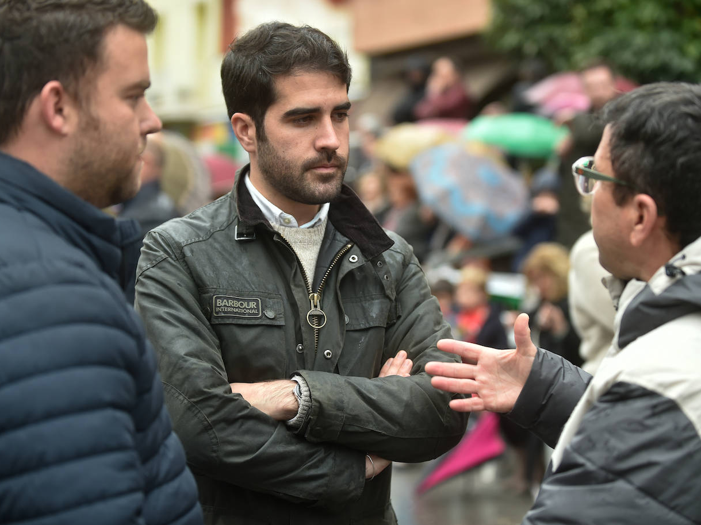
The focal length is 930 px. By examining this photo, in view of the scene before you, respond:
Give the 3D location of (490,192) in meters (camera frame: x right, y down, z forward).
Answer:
(1.40, -0.71, 9.34)

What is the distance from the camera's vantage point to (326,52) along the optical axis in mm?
3105

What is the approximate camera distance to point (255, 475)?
269 cm

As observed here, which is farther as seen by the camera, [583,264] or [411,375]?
[583,264]

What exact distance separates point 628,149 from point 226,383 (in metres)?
1.32

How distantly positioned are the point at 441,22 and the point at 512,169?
5872 mm

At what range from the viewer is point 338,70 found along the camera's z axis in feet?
10.3

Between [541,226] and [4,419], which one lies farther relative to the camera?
[541,226]

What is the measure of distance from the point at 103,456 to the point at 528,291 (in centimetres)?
594

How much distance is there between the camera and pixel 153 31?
7.28ft

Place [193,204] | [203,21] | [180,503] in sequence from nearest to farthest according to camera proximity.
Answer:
[180,503], [193,204], [203,21]

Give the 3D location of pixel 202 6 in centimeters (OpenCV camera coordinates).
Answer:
(-466, -806, 2911)

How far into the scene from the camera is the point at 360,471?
283 cm

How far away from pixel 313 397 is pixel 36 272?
1.18 m

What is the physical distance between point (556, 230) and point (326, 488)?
5.77m

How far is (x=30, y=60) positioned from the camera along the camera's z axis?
6.03ft

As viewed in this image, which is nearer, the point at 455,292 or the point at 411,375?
the point at 411,375

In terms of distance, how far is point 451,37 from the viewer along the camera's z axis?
16495mm

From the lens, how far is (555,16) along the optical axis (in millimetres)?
11241

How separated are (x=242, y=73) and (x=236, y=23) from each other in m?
25.1

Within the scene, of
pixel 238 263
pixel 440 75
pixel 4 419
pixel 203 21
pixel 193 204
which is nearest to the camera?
pixel 4 419

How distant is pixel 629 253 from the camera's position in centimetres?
248

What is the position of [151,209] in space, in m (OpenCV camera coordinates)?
(-1.25, -0.33, 5.83)
